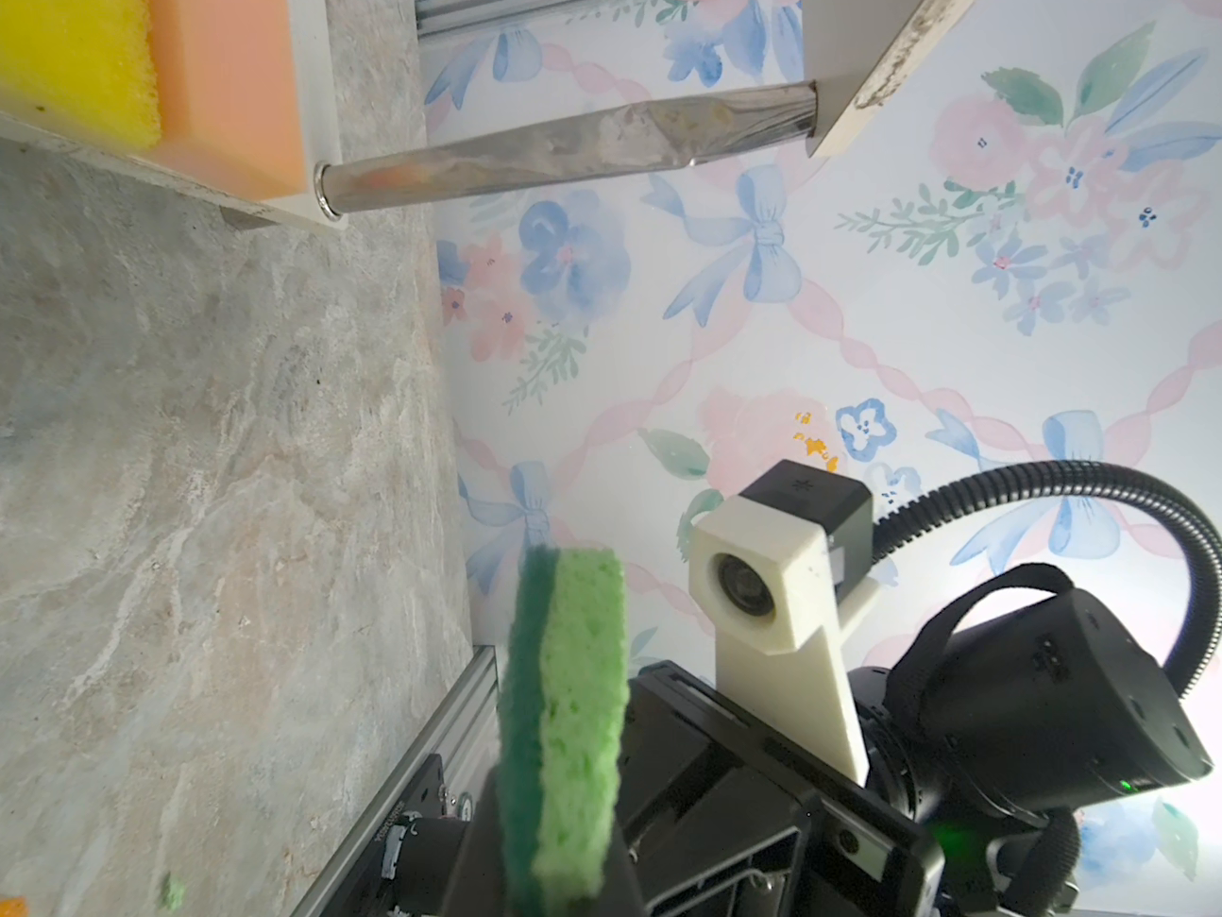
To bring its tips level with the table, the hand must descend 235 millimetres.
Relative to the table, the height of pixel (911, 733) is 335 millimetres.
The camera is 261 millimetres above the table.
